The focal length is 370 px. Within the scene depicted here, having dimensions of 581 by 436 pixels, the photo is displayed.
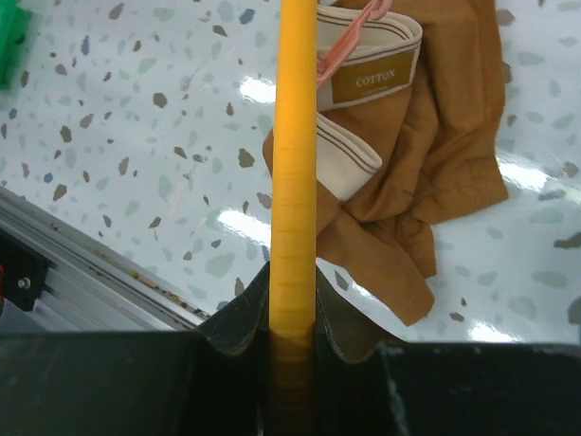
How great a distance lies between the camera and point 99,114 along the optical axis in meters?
0.407

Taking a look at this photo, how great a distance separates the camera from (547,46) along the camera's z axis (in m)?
0.255

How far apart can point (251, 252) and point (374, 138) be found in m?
0.152

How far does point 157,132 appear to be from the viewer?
37.9 cm

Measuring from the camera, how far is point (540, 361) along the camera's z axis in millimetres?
32

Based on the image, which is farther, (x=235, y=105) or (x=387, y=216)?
(x=235, y=105)

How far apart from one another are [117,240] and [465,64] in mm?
365

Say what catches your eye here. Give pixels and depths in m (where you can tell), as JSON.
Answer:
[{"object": "hanger", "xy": [293, 182]}, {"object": "underwear", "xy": [440, 154], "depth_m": 0.265}]

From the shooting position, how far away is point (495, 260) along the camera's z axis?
10.55 inches

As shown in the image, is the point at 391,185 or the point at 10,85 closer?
the point at 391,185

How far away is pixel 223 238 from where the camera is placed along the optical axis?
35.2cm

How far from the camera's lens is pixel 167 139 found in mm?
374

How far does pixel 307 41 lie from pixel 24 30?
1.654ft

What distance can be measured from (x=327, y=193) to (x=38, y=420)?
21.3 centimetres

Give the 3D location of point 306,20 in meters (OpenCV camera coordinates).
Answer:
(0.005, -0.056, 0.106)

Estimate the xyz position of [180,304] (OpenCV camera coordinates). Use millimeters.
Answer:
(-110, 87, 373)

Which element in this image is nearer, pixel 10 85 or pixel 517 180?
pixel 517 180

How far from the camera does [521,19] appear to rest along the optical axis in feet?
0.853
